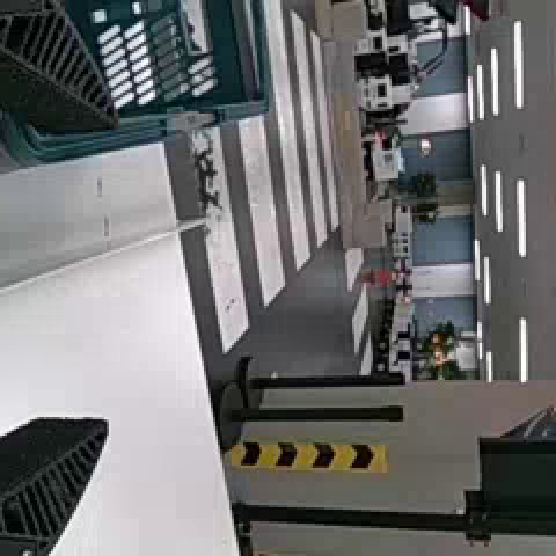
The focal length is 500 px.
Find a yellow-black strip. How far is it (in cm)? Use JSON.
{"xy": [327, 457], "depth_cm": 242.4}
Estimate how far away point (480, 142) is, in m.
10.65
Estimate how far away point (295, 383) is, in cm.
283.3
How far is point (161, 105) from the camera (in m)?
0.44
